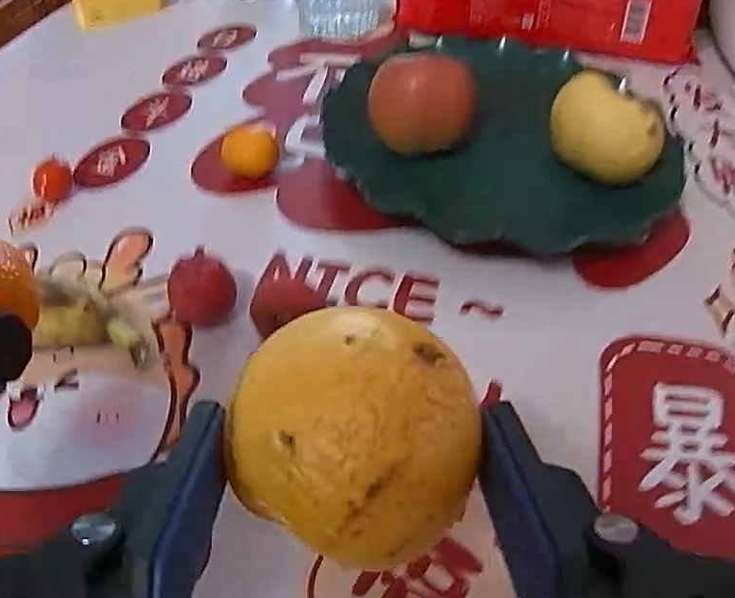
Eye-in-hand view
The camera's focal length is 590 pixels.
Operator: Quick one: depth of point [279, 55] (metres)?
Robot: 0.473
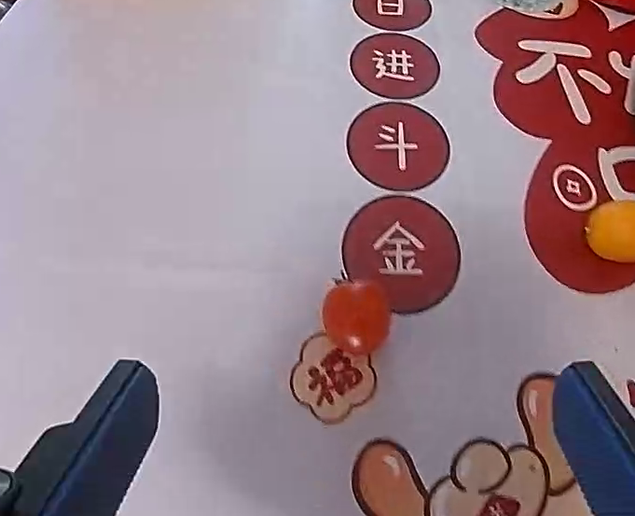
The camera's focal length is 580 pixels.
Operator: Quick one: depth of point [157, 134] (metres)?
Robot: 0.303
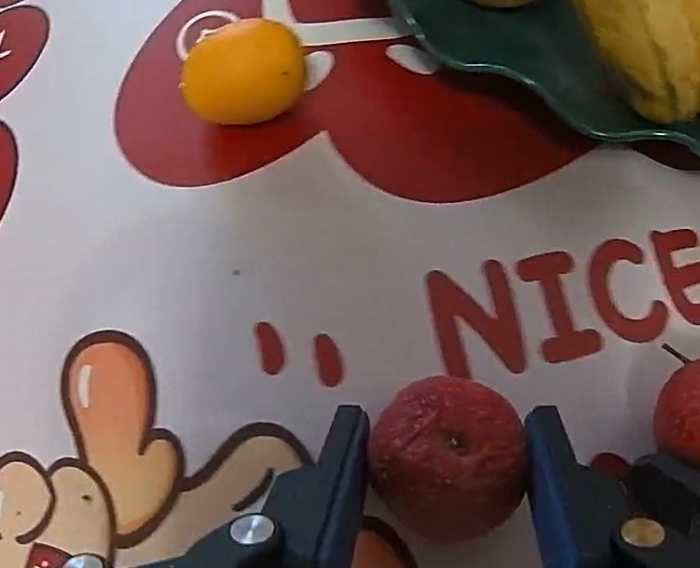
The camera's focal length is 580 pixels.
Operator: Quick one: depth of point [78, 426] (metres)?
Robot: 0.131
